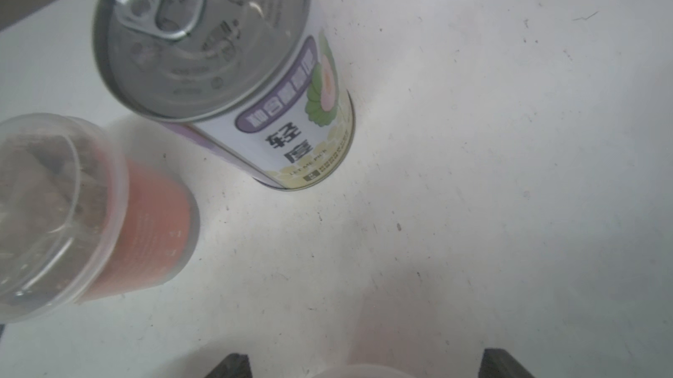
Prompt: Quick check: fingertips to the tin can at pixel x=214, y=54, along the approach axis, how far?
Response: 3.6 cm.

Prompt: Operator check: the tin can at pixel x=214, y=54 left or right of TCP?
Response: Left.

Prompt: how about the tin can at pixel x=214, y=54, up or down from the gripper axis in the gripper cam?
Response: Up.

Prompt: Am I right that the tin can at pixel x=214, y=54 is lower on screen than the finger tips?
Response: No.

